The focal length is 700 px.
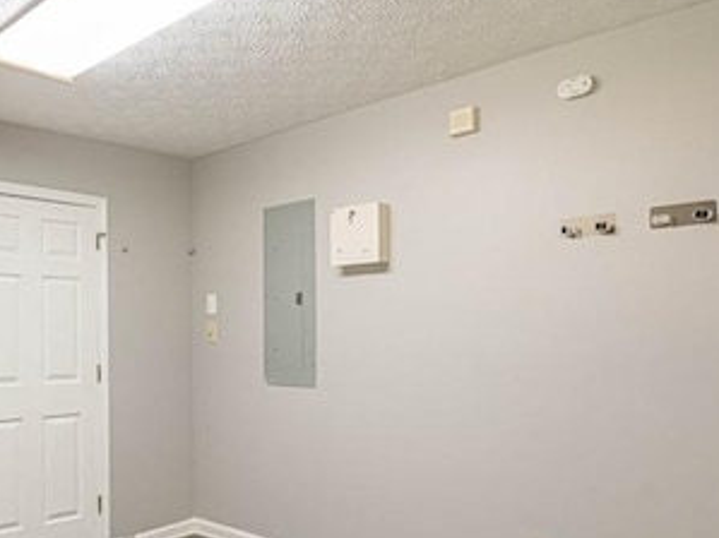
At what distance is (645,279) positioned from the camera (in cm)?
291

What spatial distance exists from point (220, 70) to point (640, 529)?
2.50 meters

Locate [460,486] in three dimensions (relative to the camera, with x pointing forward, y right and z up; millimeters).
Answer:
(3263, 435, -999)

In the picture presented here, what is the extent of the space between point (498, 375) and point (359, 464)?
89 cm

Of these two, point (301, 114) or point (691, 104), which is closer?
point (691, 104)

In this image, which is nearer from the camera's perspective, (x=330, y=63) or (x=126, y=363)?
(x=330, y=63)

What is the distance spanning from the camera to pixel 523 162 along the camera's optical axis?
323 cm

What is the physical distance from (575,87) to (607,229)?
0.58m

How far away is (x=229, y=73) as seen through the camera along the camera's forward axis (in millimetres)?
3139

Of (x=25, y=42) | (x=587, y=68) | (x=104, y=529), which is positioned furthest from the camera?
(x=104, y=529)

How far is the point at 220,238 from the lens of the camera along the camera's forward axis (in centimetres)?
437

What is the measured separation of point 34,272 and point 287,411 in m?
1.63

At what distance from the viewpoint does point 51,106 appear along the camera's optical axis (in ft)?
11.1

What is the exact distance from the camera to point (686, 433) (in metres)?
2.79

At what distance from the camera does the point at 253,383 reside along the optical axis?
4100 mm

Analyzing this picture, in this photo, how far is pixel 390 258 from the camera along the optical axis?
3584mm

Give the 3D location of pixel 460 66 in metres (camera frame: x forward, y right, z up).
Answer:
(3.30, 0.39, 0.86)

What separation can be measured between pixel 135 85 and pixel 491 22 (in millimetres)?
1525

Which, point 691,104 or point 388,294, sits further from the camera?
point 388,294

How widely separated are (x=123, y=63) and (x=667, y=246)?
2.25 metres

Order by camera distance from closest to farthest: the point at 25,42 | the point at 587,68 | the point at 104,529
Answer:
the point at 25,42 → the point at 587,68 → the point at 104,529

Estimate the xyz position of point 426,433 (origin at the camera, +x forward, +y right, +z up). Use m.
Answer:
(3.38, 0.29, -0.79)

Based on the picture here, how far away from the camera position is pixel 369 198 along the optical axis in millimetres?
3695
